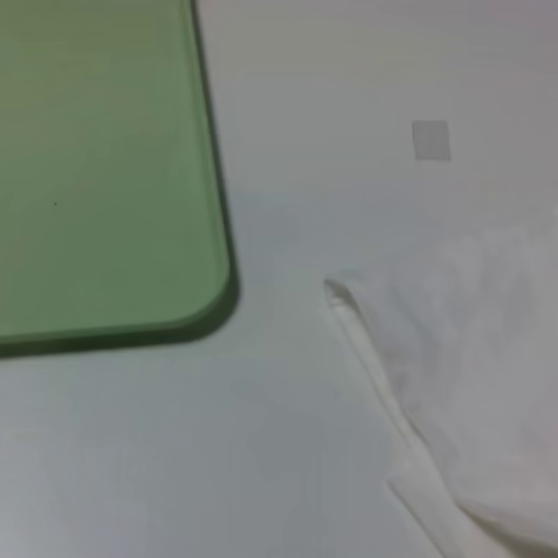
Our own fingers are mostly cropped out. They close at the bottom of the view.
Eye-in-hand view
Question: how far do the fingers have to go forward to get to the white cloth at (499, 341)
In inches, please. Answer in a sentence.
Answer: The gripper's remaining advance to be level with the white cloth is 10.9 inches.

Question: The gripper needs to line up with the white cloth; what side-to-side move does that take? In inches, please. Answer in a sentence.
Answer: The lateral offset of the white cloth from the gripper fingertips is 5.5 inches to the right.

